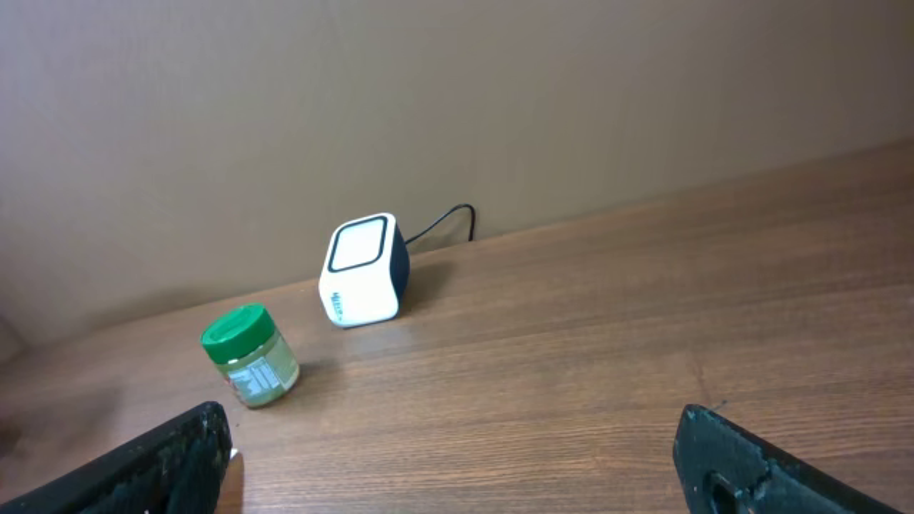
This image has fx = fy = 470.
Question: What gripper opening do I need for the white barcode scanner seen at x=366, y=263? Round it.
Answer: It measures about 11 centimetres.

